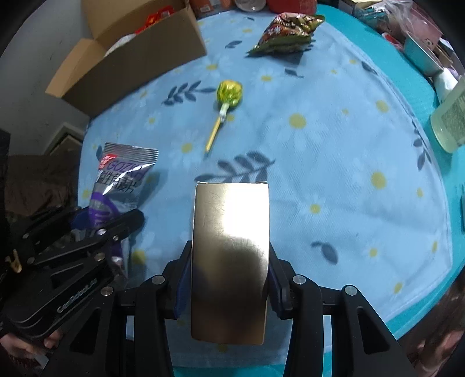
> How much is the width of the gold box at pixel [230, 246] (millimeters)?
41
